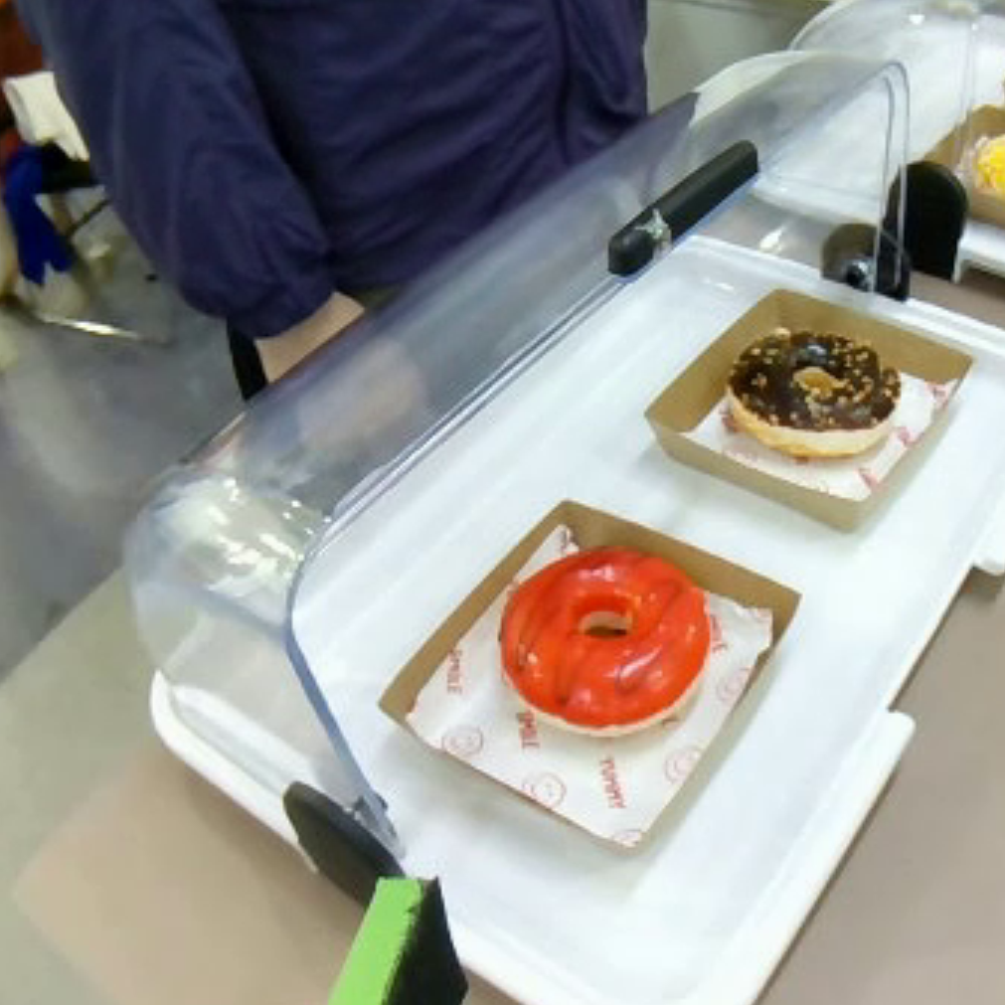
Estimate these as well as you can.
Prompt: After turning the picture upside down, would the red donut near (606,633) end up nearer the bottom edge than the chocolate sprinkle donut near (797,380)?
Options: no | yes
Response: no

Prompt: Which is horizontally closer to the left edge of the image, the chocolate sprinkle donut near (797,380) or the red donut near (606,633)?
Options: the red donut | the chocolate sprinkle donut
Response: the red donut

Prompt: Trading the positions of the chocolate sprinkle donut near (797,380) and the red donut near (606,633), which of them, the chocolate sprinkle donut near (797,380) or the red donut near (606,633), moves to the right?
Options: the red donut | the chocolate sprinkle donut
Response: the red donut

